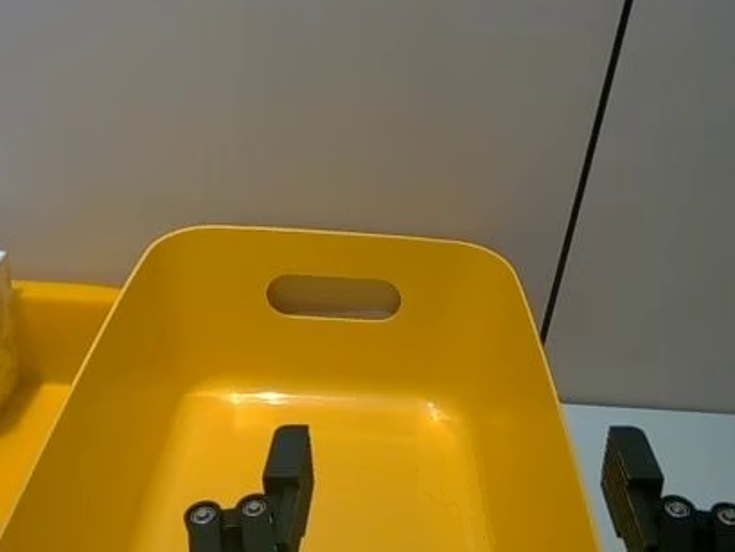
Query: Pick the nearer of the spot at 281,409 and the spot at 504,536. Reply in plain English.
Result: The spot at 504,536.
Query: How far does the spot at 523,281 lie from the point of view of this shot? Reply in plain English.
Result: 427mm from the camera.
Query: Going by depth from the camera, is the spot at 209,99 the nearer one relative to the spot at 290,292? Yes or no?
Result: Yes.
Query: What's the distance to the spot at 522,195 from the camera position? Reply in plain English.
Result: It's about 395mm away.
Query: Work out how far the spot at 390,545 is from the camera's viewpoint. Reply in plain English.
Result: Estimated at 374mm.
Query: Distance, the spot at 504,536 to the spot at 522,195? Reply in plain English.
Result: That's roughly 185mm.
